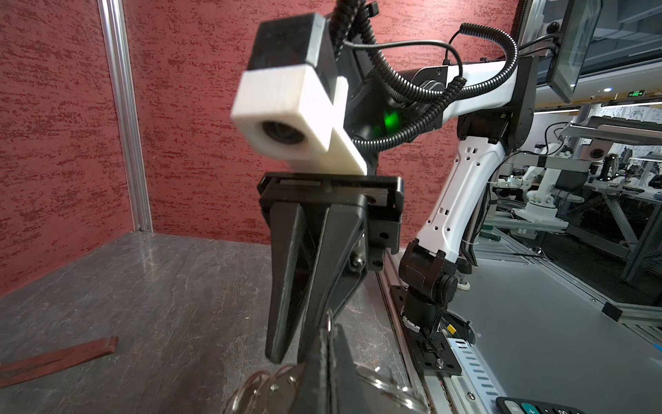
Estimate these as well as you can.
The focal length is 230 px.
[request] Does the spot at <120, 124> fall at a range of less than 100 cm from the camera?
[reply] Yes.
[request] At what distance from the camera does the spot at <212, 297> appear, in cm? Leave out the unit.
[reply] 46.7
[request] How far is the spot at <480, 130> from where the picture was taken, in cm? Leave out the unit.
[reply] 38.5
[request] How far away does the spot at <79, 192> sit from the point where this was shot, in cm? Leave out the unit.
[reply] 55.2
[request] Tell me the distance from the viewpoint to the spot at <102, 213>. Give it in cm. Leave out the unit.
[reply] 61.5
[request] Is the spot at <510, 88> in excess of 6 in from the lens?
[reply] Yes.
